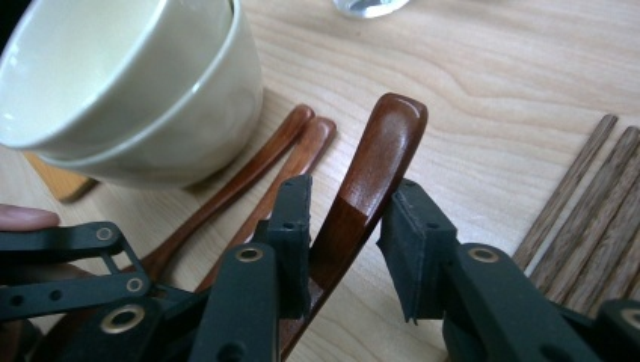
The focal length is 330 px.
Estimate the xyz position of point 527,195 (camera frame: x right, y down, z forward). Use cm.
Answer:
(8.3, 0.6, 13.0)

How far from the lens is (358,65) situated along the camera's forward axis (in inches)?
7.65

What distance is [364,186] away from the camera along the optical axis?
0.287 ft

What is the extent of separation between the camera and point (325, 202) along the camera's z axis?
0.159 m

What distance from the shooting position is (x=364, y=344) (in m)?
0.125

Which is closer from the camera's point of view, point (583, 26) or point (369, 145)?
point (369, 145)

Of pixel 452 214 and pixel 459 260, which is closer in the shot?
pixel 459 260

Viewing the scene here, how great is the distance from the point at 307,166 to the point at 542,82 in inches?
4.61

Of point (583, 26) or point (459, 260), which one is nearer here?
point (459, 260)

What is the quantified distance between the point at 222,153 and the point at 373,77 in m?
0.094

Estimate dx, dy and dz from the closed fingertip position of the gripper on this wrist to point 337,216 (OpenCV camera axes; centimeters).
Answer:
(-0.4, 0.3, -2.4)

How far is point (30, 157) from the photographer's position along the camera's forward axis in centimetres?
26.2

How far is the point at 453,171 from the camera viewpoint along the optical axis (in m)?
0.145

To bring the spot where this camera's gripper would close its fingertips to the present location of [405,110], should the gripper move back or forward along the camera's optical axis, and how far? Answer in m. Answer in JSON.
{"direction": "back", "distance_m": 0.028}

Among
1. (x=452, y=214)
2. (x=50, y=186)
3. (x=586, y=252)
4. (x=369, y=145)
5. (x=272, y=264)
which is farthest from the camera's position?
(x=50, y=186)

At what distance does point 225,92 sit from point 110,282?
0.279ft

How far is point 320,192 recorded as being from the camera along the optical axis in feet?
0.536

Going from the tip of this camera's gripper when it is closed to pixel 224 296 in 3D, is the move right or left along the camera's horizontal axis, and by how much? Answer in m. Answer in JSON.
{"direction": "left", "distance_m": 0.025}

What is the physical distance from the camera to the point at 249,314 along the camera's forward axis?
0.054m

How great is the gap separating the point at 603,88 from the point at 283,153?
0.487 ft

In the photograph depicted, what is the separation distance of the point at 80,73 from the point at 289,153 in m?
0.122

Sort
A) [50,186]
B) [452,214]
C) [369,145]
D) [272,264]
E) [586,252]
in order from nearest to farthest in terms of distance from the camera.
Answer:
[272,264] < [369,145] < [586,252] < [452,214] < [50,186]

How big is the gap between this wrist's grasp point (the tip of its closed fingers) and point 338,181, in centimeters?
5.0

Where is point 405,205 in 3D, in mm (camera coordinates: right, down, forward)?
(22, 6, 82)

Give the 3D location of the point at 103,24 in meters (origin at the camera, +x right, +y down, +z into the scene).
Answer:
(-0.119, -0.086, 0.179)

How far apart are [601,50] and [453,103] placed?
0.219 feet

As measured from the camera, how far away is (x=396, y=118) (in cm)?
8.5
